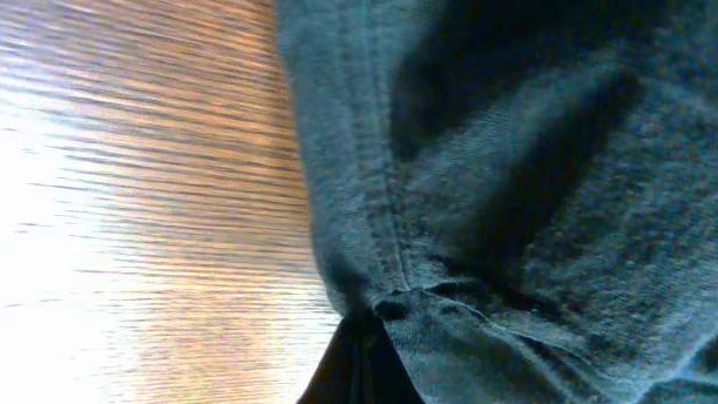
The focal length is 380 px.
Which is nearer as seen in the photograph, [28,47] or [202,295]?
[28,47]

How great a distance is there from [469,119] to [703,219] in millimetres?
94

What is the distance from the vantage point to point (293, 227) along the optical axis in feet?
0.299

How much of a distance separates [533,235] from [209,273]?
8.8 cm

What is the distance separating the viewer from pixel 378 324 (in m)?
0.087

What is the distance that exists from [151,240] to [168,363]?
0.044 m

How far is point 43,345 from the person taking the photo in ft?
0.311

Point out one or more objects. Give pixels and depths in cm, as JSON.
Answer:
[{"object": "dark green-black T-shirt", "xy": [517, 201], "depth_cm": 10.2}]

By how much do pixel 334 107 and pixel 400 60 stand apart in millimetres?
16

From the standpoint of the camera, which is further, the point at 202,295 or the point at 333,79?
the point at 202,295

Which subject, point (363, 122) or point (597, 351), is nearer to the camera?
point (363, 122)

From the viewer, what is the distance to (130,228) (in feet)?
0.270

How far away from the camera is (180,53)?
0.066 metres

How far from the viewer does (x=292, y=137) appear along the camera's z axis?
0.079 meters

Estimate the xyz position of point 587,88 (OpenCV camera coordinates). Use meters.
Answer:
(0.053, -0.026, 0.087)

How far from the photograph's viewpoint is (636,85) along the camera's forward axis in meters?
0.089

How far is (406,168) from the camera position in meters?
0.089

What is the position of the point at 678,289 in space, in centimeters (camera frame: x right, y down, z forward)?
(11.4, 3.1, 13.2)
